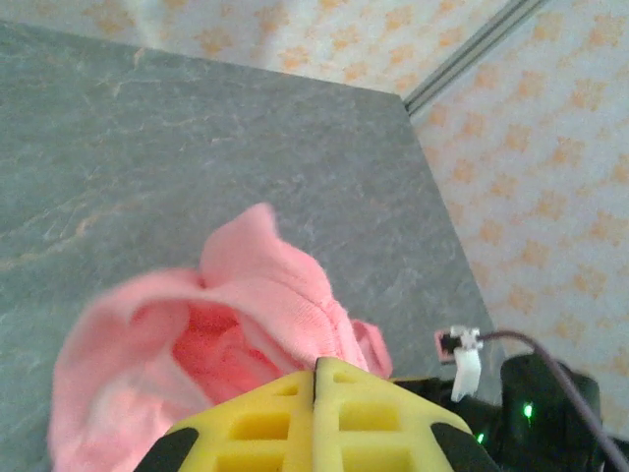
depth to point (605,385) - 641 millimeters.
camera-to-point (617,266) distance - 614 millimeters.
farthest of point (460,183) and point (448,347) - Point (460,183).
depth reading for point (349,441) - 61 millimeters.
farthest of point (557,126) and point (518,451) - Point (557,126).
